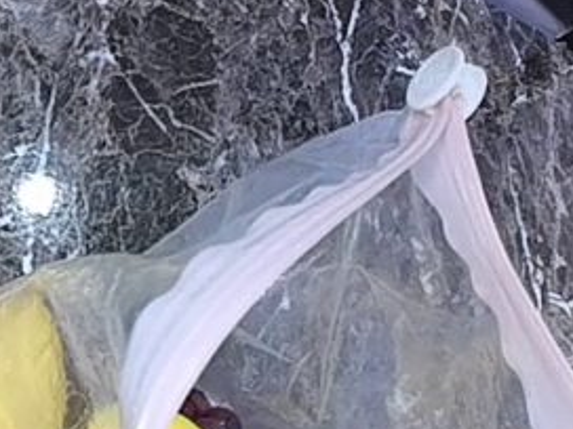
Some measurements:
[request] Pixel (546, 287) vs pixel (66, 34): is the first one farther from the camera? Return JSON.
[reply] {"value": true}
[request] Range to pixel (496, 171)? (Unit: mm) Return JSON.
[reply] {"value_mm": 603}
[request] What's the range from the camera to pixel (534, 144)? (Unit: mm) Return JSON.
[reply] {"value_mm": 646}
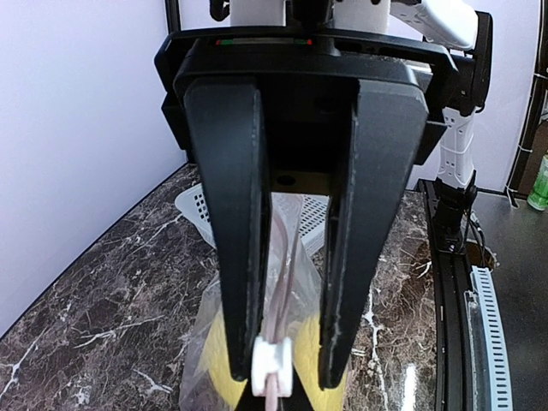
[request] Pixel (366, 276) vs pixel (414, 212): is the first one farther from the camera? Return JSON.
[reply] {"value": false}
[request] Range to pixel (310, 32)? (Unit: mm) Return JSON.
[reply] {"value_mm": 80}
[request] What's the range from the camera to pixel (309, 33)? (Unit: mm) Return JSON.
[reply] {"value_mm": 79}
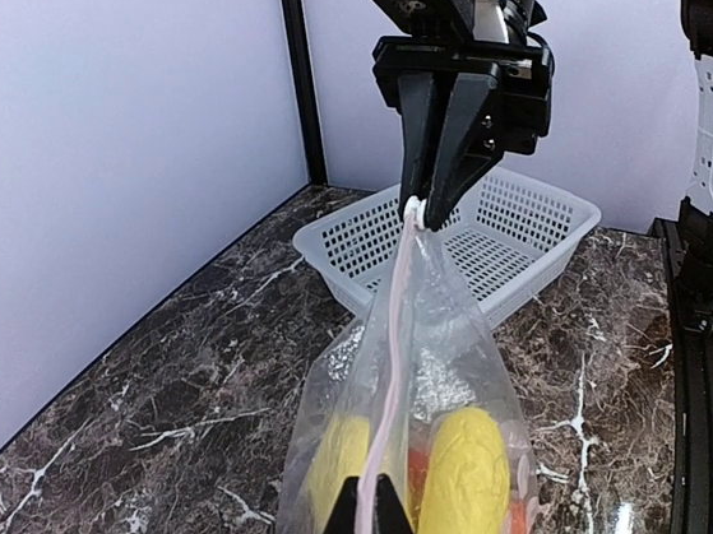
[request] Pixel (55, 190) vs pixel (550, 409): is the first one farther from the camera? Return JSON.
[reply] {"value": true}
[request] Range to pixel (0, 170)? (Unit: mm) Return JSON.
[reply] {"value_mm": 401}
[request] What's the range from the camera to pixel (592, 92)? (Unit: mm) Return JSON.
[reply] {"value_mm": 625}
